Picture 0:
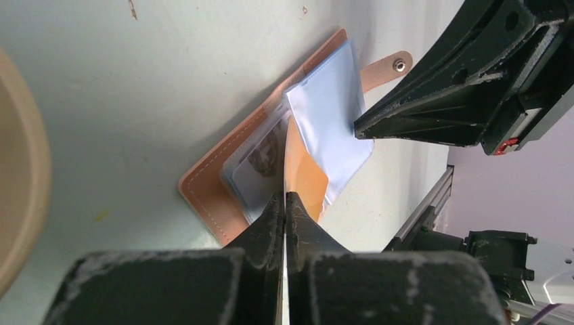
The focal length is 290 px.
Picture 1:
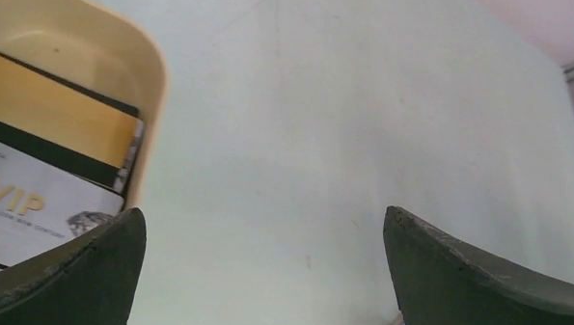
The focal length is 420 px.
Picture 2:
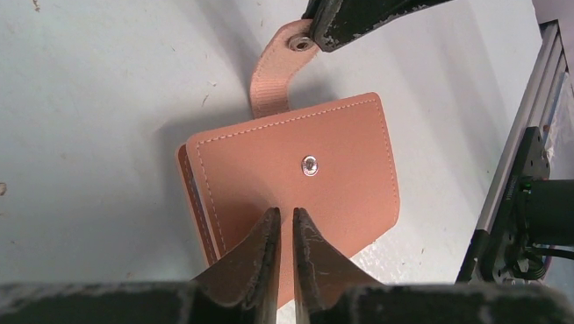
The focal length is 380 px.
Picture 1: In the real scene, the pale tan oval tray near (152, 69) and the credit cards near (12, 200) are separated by 4.5 inches, point to point.
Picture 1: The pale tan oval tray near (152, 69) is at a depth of 10.4 inches.
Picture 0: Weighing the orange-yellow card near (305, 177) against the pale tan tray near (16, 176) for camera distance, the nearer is the pale tan tray.
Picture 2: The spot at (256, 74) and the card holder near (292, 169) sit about 1.7 inches from each other.
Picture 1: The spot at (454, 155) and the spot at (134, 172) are 15.2 inches apart.
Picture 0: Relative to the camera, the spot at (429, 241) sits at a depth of 17.2 inches.
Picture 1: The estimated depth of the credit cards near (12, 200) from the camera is 7.9 inches.
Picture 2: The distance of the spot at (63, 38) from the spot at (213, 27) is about 2.2 inches.
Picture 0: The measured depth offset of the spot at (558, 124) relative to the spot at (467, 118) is 14.4 inches.
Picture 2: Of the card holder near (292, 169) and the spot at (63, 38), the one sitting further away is the card holder near (292, 169).
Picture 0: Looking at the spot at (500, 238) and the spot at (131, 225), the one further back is the spot at (500, 238).
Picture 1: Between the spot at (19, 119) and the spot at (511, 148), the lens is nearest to the spot at (19, 119).
